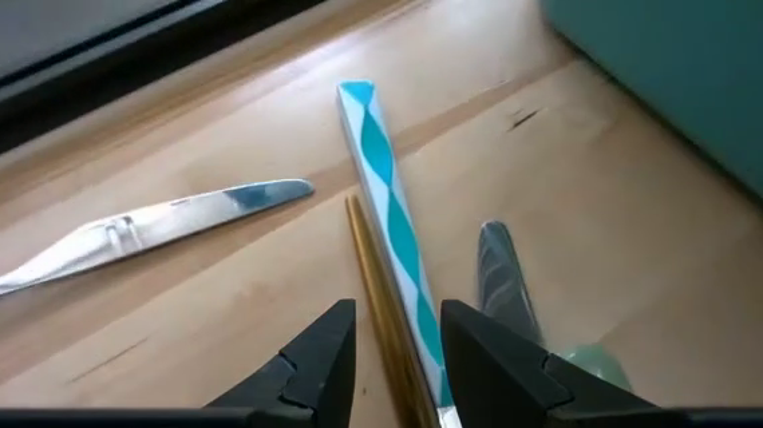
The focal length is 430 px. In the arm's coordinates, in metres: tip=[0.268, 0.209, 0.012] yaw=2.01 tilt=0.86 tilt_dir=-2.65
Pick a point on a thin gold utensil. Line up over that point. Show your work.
Thin gold utensil: at (382, 301)
Spot straight below the gripper: (403, 343)
Gap right in the image ≈ -0.006 m
Gap up in the image ≈ 0.014 m
Image right, in the arm's axes = (cos(yaw), sin(yaw)) = (cos(2.01), sin(2.01)) = (-0.425, 0.905)
Image up, in the arm's axes = (-sin(yaw), cos(yaw)) = (-0.905, -0.425)
Move = gap right × image right + gap up × image up = -0.006 × (-0.425, 0.905) + 0.014 × (-0.905, -0.425) = (-0.010, -0.011) m
New position = tip + move = (0.268, 0.209) + (-0.010, -0.011) = (0.258, 0.198) m
Length of the move = √((-0.010)² + (-0.011)²) = 0.015 m
Lined up to begin with (within 0.02 m)? 0.015 < 0.02, so yes
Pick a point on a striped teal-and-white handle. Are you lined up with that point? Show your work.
Striped teal-and-white handle: at (387, 181)
Spot straight below the gripper: (403, 343)
Gap right in the image ≈ -0.003 m
Gap up in the image ≈ 0.053 m
Image right, in the arm's axes = (cos(yaw), sin(yaw)) = (cos(2.01), sin(2.01)) = (-0.425, 0.905)
Image up, in the arm's axes = (-sin(yaw), cos(yaw)) = (-0.905, -0.425)
Move = gap right × image right + gap up × image up = -0.003 × (-0.425, 0.905) + 0.053 × (-0.905, -0.425) = (-0.047, -0.025) m
New position = tip + move = (0.268, 0.209) + (-0.047, -0.025) = (0.221, 0.184) m
Length of the move = √((-0.047)² + (-0.025)²) = 0.053 m
Lined up (within 0.02 m)? 0.053 ≥ 0.02, so no
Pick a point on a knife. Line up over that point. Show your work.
Knife: at (167, 228)
Spot straight below the gripper: (403, 343)
Gap right in the image ≈ -0.079 m
Gap up in the image ≈ 0.041 m
Image right, in the arm's axes = (cos(yaw), sin(yaw)) = (cos(2.01), sin(2.01)) = (-0.425, 0.905)
Image up, in the arm's axes = (-sin(yaw), cos(yaw)) = (-0.905, -0.425)
Move = gap right × image right + gap up × image up = -0.079 × (-0.425, 0.905) + 0.041 × (-0.905, -0.425) = (-0.004, -0.089) m
New position = tip + move = (0.268, 0.209) + (-0.004, -0.089) = (0.264, 0.120) m
Length of the move = √((-0.004)² + (-0.089)²) = 0.089 m
Lined up to begin with (within 0.02 m)? 0.089 ≥ 0.02, so no
